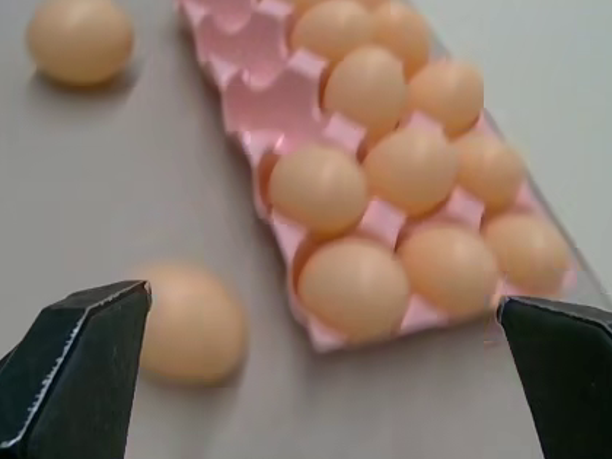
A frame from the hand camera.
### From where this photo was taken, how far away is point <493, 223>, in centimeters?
26.1 centimeters

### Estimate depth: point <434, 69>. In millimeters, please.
300 millimeters

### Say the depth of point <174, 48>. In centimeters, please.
31.9 centimeters

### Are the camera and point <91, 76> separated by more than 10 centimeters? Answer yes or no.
yes

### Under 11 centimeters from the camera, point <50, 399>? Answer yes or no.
yes

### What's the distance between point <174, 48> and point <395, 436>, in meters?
0.231 meters

